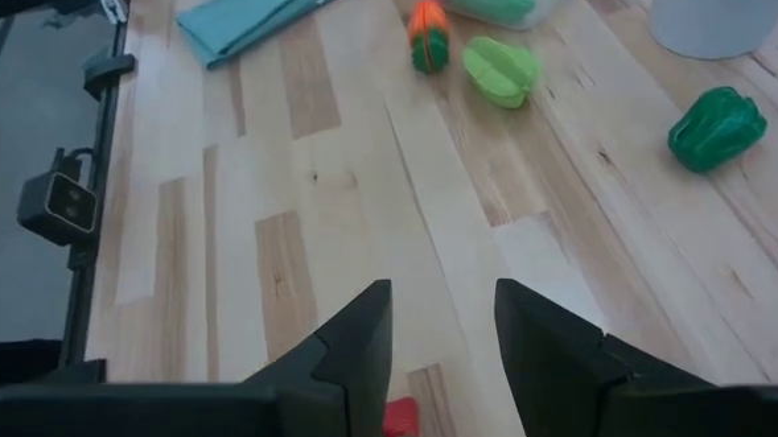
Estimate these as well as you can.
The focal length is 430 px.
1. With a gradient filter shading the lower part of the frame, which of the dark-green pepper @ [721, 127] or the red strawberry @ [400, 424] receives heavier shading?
the red strawberry
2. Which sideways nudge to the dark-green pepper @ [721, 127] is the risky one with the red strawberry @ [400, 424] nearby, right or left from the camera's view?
left
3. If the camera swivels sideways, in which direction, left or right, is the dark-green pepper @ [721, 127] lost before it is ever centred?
left
